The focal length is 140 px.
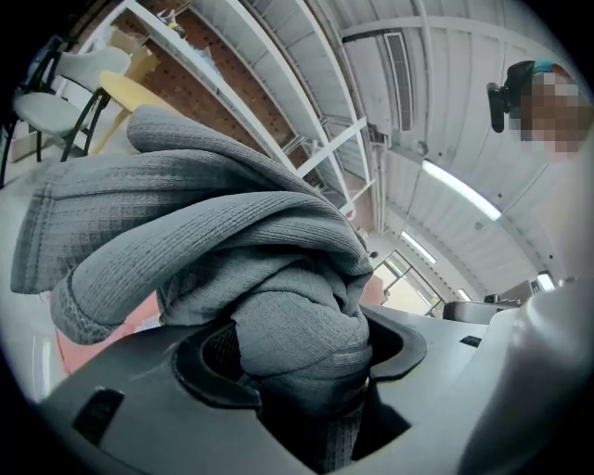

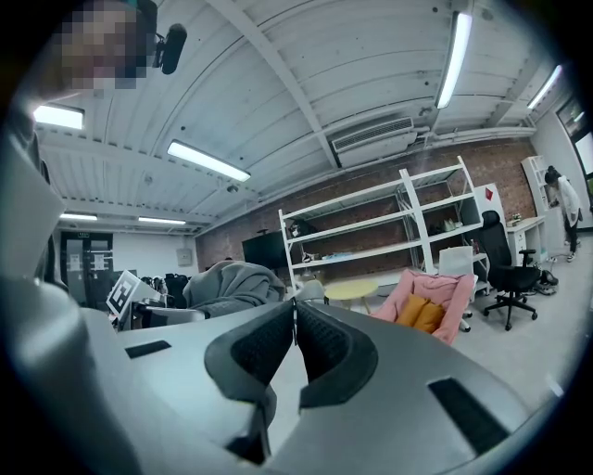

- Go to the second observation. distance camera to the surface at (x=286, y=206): 10.2 ft
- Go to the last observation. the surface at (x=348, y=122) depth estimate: 5.2 ft
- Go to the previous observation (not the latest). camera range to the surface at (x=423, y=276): 13.0 ft
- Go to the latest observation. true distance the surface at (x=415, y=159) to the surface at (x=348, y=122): 4.9 ft
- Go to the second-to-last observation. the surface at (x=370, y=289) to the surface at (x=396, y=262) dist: 17.9 ft
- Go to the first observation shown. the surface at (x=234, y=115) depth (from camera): 3.5 ft
